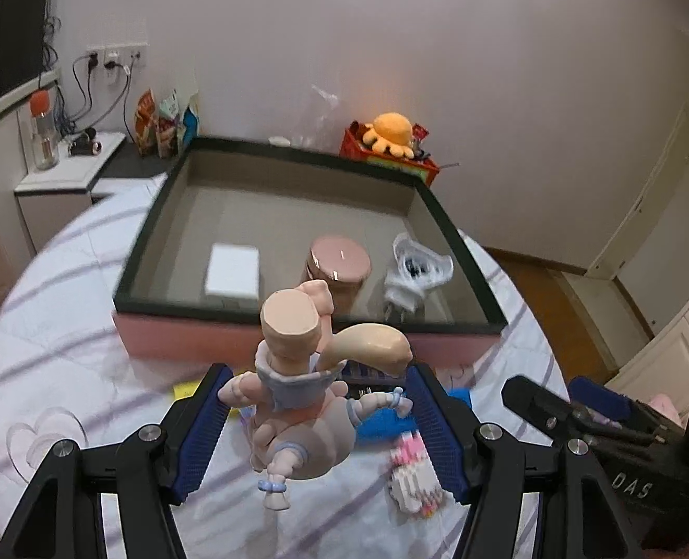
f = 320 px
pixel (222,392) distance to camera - 9.2 cm
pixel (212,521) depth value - 12.9 cm
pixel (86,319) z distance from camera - 18.0 cm
